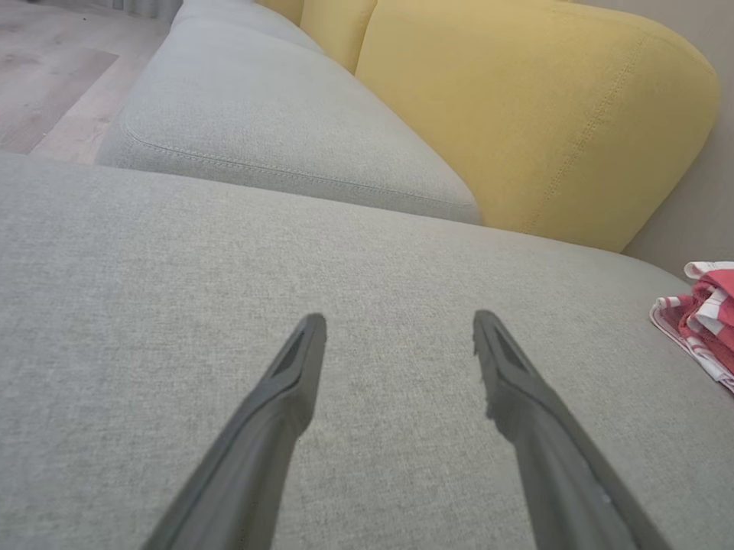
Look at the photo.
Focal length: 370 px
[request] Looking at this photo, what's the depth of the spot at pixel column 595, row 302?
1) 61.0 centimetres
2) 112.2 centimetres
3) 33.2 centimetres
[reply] 3
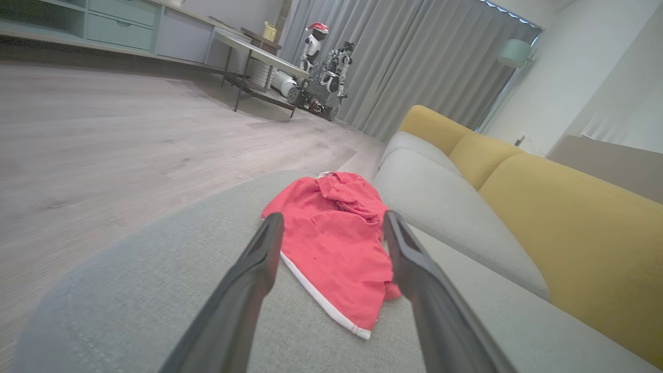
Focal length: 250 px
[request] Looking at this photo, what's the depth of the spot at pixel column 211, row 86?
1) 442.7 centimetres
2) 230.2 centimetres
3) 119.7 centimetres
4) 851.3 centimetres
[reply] 2
